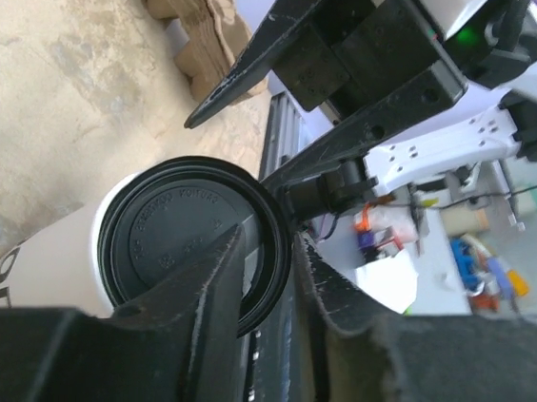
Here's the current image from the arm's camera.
forward distance from the fingertips along the gripper's axis to the black lid at (x=180, y=204): 3.2cm
the black lid at (x=180, y=204) lateral displacement relative to the gripper: 4.5cm to the left
